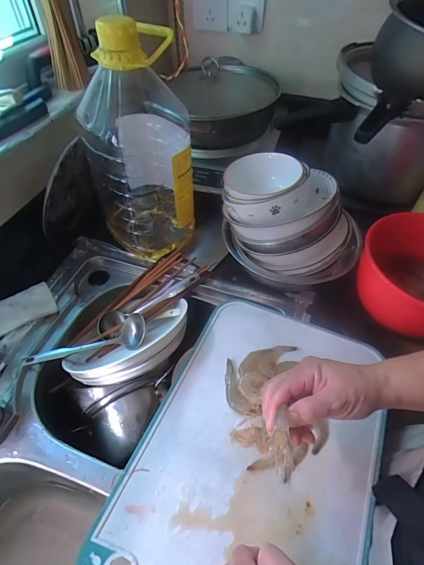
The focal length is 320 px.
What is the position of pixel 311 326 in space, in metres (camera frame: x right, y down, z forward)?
(0.157, 0.069, 0.508)

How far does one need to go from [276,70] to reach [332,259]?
661 mm

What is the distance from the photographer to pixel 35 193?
21.42 inches

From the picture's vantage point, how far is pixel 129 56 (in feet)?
1.300

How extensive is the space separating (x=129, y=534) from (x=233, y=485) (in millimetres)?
124

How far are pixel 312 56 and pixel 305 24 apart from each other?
10.4 centimetres

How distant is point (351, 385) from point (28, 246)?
54.6cm

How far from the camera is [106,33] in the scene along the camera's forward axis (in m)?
0.381

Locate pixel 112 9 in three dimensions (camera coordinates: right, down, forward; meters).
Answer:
(-0.204, -0.558, 0.660)

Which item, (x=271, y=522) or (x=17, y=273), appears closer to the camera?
(x=271, y=522)

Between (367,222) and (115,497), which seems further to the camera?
(367,222)

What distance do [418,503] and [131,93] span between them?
623mm

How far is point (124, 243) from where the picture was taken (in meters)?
0.588

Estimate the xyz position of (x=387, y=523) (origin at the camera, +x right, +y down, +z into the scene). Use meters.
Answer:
(0.165, 0.227, 0.303)

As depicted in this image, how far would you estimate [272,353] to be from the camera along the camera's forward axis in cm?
47.9

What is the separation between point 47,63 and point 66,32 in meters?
0.067

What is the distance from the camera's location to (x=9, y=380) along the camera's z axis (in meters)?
0.463

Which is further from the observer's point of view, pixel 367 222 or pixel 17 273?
pixel 367 222

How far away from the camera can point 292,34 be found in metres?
0.773

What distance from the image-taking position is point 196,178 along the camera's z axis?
0.649 meters

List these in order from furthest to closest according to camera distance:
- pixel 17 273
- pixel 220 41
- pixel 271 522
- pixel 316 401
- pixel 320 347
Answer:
pixel 220 41
pixel 17 273
pixel 320 347
pixel 271 522
pixel 316 401

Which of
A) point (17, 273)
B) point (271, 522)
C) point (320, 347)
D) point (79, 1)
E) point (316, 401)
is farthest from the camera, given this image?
point (79, 1)

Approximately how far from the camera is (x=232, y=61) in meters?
0.792
